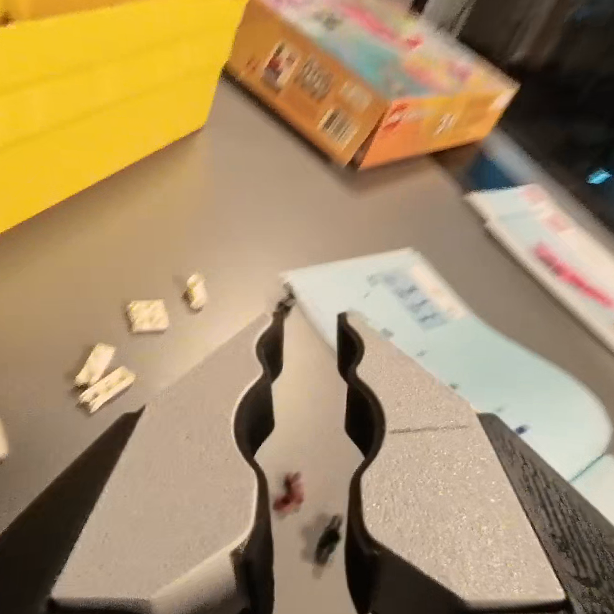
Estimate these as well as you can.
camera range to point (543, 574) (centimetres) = 6.3
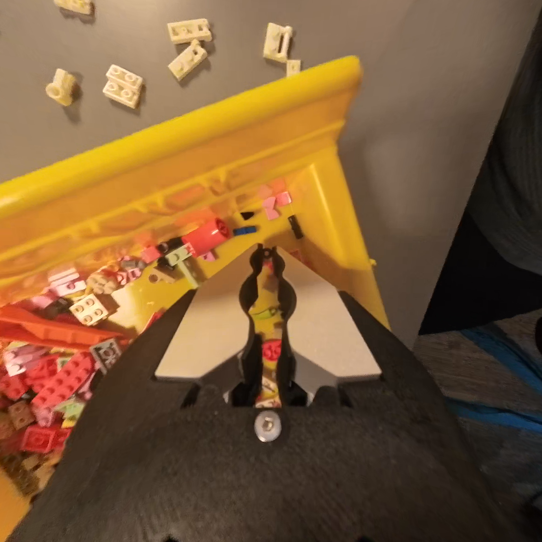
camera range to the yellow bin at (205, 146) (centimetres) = 6.0
